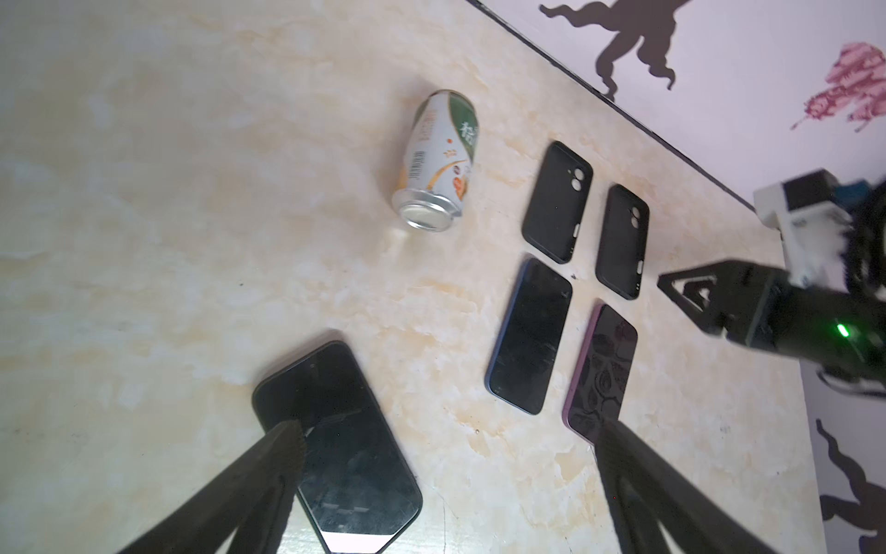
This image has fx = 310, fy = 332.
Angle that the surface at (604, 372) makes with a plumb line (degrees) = 88
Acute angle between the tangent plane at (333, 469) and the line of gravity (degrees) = 89
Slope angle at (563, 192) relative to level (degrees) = 1
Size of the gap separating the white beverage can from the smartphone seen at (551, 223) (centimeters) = 11
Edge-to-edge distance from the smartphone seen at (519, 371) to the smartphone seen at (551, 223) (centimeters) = 2
